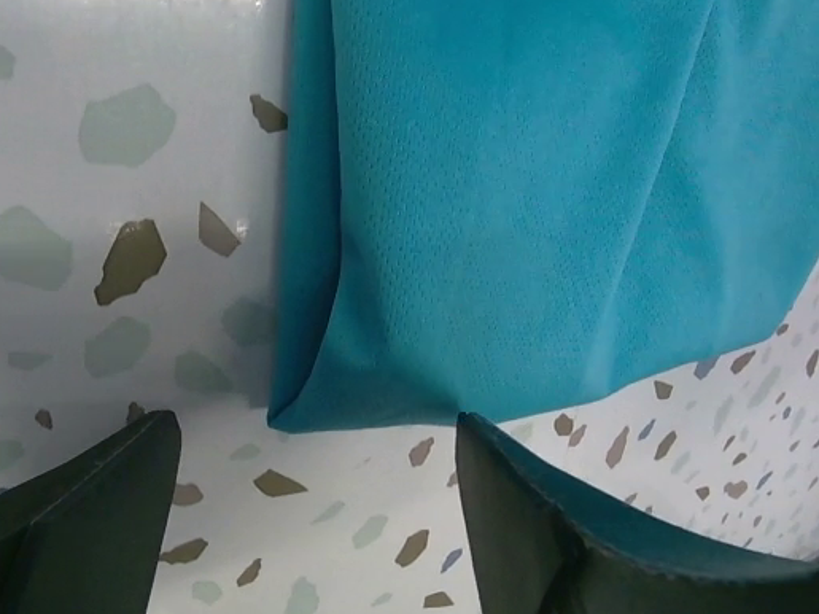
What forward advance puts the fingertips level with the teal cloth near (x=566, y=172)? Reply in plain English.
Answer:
About 4.7 cm, forward only.
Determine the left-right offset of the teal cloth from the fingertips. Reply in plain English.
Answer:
6.2 cm to the right, approximately.
